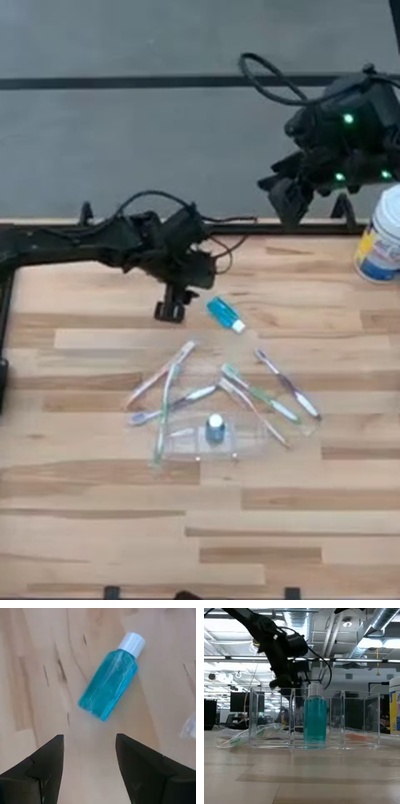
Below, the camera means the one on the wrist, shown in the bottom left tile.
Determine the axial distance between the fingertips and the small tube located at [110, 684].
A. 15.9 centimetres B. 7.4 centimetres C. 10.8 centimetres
B
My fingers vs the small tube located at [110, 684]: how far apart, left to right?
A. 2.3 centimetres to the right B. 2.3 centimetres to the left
A
